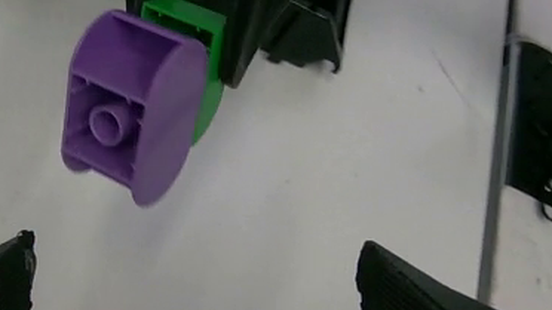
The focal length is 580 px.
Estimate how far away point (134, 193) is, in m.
0.192
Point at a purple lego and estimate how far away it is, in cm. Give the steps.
Location: (137, 73)
Edge pixels: (104, 173), (160, 27)
Size in pixels = √((160 - 104)² + (173 - 27)²) = 156 px
Physical size ≈ 5.1 cm
Distance from the camera = focal length · physical size / size in pixels = 580 · 5.1 / 156 = 19.0 cm
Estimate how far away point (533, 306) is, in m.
0.519
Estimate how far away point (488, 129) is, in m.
0.598
